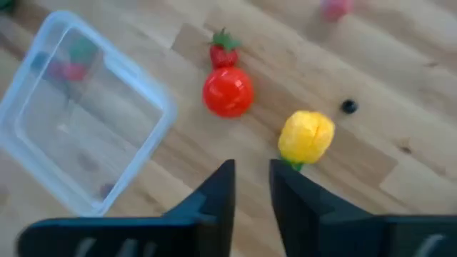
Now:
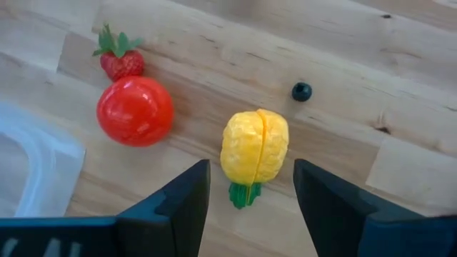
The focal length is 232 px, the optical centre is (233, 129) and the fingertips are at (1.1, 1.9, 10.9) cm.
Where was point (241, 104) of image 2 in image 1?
[301, 104]
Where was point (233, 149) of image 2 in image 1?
[293, 135]
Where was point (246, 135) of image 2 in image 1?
[304, 128]
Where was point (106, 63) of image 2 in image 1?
[214, 54]
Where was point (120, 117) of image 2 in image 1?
[217, 94]
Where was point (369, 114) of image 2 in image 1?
[397, 135]
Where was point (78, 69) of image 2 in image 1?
[185, 51]
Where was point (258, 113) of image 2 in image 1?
[316, 115]
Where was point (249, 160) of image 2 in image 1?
[302, 145]
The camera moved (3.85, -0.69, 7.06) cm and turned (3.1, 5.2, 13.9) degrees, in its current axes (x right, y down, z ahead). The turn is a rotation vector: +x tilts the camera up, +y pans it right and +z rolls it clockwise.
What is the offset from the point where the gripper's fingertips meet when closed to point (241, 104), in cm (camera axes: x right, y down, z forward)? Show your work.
Match in image 1: (301, 104)
Lens distortion: small
Without the rotation = (301, 104) rotated by (-3.1, -5.2, -13.9) degrees = (272, 104)
Disparity in x = 272 − 241 = 31 px
Pixels from centre = 272 − 233 = 39 px
Depth = (focal length × move right − pixels from centre × move ahead) ÷ disparity = (232 × 3.85 − 39 × 7.06) ÷ 31 = (893.2 − 275.34) ÷ 31 = 617.86 ÷ 31 = 19.9 cm
Right of the camera = (x − centre x) × depth ÷ focal length = (241 − 233) × 19.9 ÷ 232 = 0.7 cm
Down from the camera = (y − centre y) × depth ÷ focal length = (104 − 129) × 19.9 ÷ 232 = -2.1 cm
From the fingertips = (right, down, depth) − fingertips = (0.7, -2.1, 19.9) − (1.1, 1.9, 10.9) = (-0.4, -4.0, 9.0) cm
Would closing now pinch that exact spot? no
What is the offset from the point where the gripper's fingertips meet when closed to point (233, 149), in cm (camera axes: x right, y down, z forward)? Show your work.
Match in image 1: (293, 135)
Lens distortion: small
Without the rotation = (293, 135) rotated by (-3.1, -5.2, -13.9) degrees = (272, 135)
Disparity in x = 272 − 233 = 39 px
Pixels from centre = 272 − 233 = 39 px
Depth = (focal length × move right − pixels from centre × move ahead) ÷ disparity = (232 × 3.85 − 39 × 7.06) ÷ 39 = (893.2 − 275.34) ÷ 39 = 617.86 ÷ 39 = 15.8 cm
Right of the camera = (x − centre x) × depth ÷ focal length = (233 − 233) × 15.8 ÷ 232 = 0.0 cm
Down from the camera = (y − centre y) × depth ÷ focal length = (149 − 129) × 15.8 ÷ 232 = 1.4 cm
From the fingertips = (right, down, depth) − fingertips = (0.0, 1.4, 15.8) − (1.1, 1.9, 10.9) = (-1.1, -0.5, 4.9) cm
Would closing now pinch that exact spot? no
